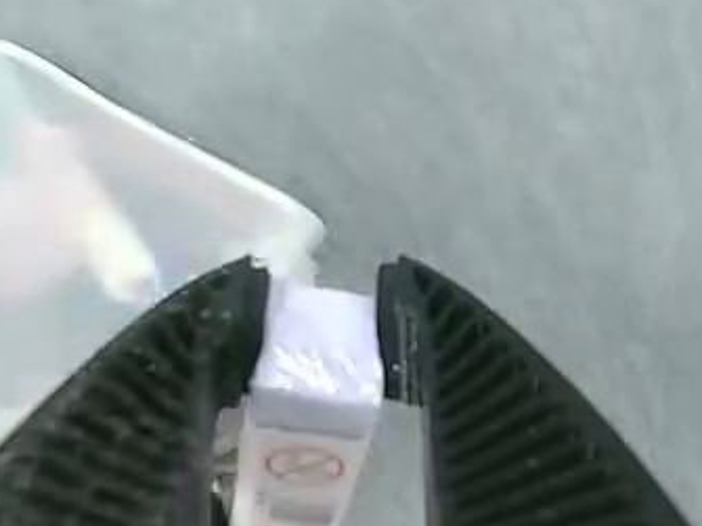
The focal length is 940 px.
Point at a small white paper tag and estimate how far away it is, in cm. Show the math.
Pixel: (304, 443)
Opposite edges: (242, 424), (363, 456)
Span in pixels = √((363 − 242)² + (456 − 424)²) = 125 px
Real span ≈ 1.7 cm
Distance from the camera = focal length × real span / span in pixels = 940 × 1.7 / 125 = 12.8 cm
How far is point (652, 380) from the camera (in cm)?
31.9
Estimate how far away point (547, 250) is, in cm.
31.9
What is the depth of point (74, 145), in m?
0.299
